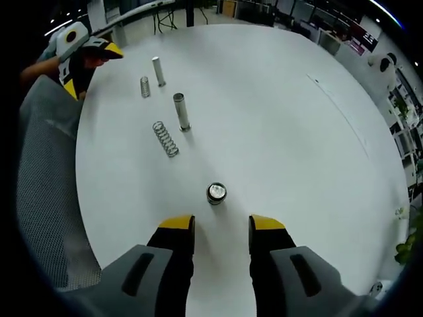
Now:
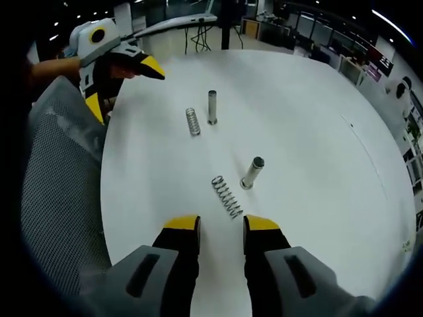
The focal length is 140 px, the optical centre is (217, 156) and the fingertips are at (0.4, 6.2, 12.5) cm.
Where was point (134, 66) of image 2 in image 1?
[101, 54]
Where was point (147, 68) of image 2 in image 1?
[110, 52]
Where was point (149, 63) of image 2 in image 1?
[112, 48]
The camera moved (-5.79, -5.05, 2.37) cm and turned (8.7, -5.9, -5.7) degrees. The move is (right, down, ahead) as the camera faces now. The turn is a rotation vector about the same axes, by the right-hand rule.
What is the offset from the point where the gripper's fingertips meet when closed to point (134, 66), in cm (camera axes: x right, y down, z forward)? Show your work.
Match in image 1: (101, 54)
Lens distortion: too large to triangulate
Depth by eye: about 14.6 cm
Right of the camera: about -12.0 cm
Down from the camera: about -13.0 cm
Offset = (right, down, depth) - fingertips = (-12.0, -13.0, 14.6) - (0.4, 6.2, 12.5) = (-12.4, -19.2, 2.1) cm
Would closing now pinch that exact spot? no
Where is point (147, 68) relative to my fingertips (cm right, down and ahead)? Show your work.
Match in image 1: (110, 52)
Lens distortion: too large to triangulate
Depth by eye: about 14.8 cm
Right of the camera: about -9.5 cm
Down from the camera: about -12.1 cm
Offset = (right, down, depth) - fingertips = (-9.5, -12.1, 14.8) - (0.4, 6.2, 12.5) = (-9.9, -18.3, 2.3) cm
Would closing now pinch that exact spot? no
